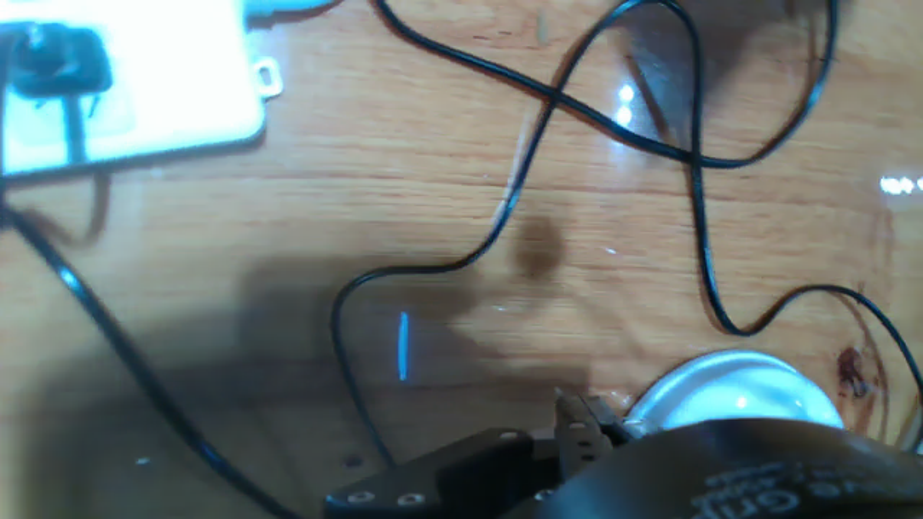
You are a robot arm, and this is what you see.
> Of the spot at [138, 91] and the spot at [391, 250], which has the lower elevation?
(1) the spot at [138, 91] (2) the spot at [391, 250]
(2) the spot at [391, 250]
